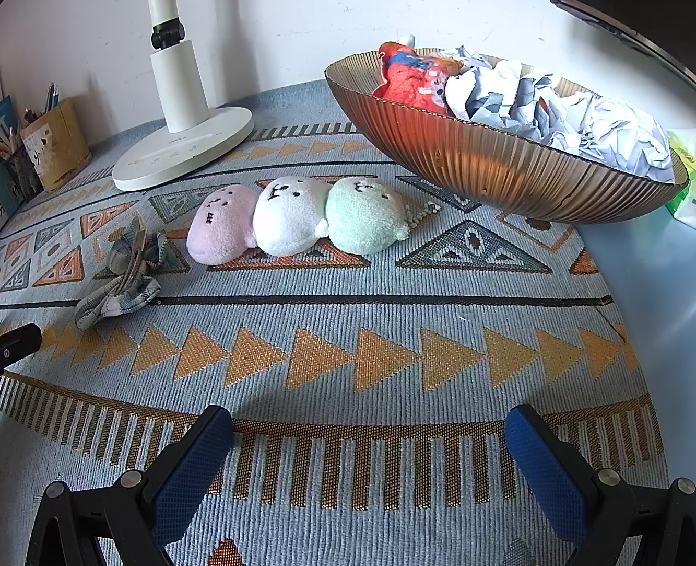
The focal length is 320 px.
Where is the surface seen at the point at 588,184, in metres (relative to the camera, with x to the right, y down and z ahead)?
(0.099, -0.044, 0.103)

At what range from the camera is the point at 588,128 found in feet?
0.416

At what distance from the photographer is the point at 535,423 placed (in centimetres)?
8.2

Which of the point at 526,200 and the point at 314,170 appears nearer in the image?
the point at 526,200

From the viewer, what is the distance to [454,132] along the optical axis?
0.116 m

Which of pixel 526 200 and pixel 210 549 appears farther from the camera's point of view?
pixel 526 200

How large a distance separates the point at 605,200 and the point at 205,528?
21.0cm

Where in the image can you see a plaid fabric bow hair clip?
(122,275)

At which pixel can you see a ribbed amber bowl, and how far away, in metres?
(494,164), 0.121 metres

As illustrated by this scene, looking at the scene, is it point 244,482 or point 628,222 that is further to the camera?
point 628,222

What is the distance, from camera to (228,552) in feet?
0.251

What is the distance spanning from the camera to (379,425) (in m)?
0.107

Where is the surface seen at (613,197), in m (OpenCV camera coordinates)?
(0.115, -0.042, 0.103)

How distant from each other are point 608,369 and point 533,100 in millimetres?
143

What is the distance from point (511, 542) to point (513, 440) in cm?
3.8

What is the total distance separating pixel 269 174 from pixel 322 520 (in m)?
0.219

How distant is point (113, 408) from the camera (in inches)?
4.43

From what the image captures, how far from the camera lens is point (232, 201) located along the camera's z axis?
15.2 cm

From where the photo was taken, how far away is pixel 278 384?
0.120m
